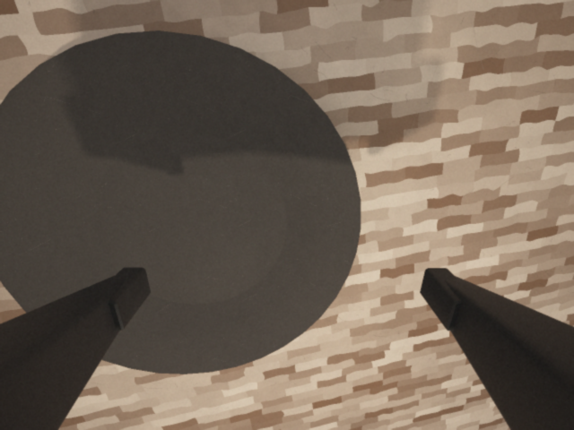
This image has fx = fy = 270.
Input: From where the camera sits, does the surface at (x=16, y=93) lie nearer than the surface at (x=181, y=370)?
Output: Yep
Input: Which has the lower depth value, the surface at (x=463, y=101) or the surface at (x=179, y=114)?
Output: The surface at (x=179, y=114)
Input: Give me the depth of the plate @ (x=177, y=196). A rough figure will do. Don't use digits.
Output: Six inches
Input: Which one is farther, camera-wise: the surface at (x=314, y=347) or the surface at (x=389, y=24)?
Output: The surface at (x=314, y=347)
Input: The plate @ (x=177, y=196) to the surface at (x=389, y=24), how far? A rough figure will do. Don't use digits.
Output: Six inches
Input: Using depth, how far is the surface at (x=463, y=101) from the surface at (x=179, y=114)? A rough figure will do. Don't use digits.
Output: Seven inches
Input: Estimate the distance between the camera and the surface at (x=98, y=71). A rough figure will do. Don't use digits.
Output: Five inches
